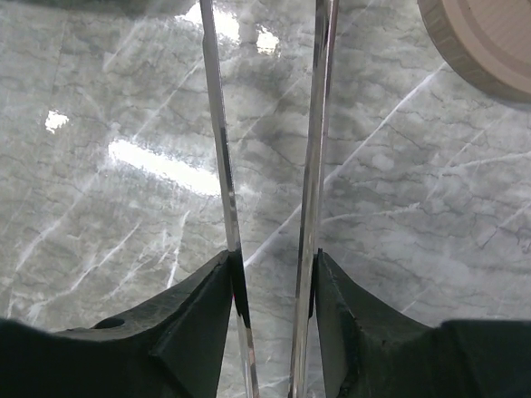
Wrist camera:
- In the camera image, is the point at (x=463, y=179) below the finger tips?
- no
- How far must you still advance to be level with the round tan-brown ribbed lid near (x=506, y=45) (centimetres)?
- approximately 5.4 cm
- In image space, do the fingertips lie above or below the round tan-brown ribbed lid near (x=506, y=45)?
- below
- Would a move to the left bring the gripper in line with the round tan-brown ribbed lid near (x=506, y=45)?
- no
